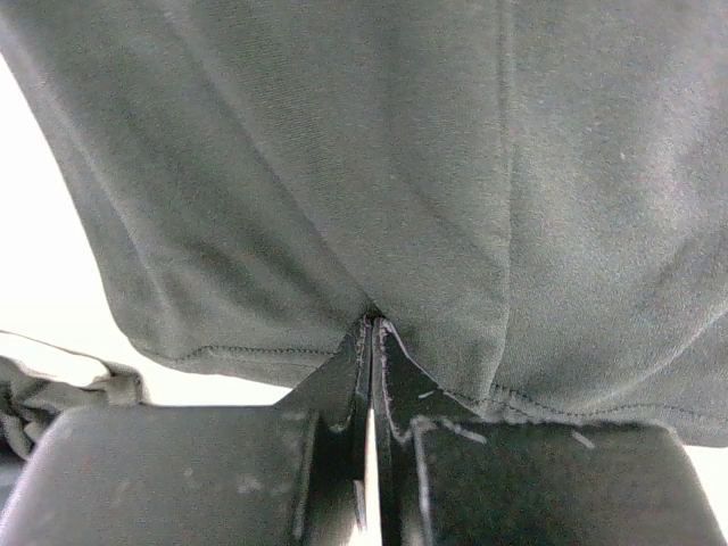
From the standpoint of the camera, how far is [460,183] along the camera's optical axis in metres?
0.115

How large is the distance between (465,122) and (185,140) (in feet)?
0.247

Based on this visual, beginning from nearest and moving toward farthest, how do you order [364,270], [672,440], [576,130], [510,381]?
1. [672,440]
2. [576,130]
3. [364,270]
4. [510,381]

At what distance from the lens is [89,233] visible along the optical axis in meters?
0.148

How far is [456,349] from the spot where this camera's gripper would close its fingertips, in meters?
0.028

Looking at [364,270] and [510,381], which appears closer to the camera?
[364,270]

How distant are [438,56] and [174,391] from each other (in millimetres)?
196

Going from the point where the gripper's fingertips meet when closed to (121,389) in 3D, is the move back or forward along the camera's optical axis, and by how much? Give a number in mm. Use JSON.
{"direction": "forward", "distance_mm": 55}

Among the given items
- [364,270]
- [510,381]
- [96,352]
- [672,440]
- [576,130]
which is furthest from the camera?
[96,352]

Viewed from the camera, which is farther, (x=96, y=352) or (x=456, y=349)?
(x=96, y=352)

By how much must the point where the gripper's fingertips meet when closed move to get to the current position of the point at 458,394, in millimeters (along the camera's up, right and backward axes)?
(-23, 30, -6)

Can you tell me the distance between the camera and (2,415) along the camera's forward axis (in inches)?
7.36

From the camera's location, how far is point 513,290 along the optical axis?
0.427 ft

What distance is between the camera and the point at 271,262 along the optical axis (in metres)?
0.141

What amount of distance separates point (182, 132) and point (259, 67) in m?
0.030

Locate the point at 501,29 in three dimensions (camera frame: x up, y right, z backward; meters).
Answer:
(0.053, 0.028, -0.096)

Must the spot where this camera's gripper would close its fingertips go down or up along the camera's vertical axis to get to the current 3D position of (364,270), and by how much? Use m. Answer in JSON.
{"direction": "up", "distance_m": 0.020}

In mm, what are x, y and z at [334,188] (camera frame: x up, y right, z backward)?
(23, -9, -120)

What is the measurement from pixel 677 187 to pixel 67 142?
6.40 inches

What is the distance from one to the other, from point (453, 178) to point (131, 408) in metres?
0.096

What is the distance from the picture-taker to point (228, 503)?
1.19 inches

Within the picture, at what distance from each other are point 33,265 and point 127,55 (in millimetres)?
103

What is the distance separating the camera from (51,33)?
0.347 feet

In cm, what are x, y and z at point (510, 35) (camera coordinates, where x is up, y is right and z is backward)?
(5.2, 3.1, -9.7)

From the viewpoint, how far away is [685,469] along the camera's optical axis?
0.032 meters

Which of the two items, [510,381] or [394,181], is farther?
[510,381]

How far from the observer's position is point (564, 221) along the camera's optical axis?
0.117 m
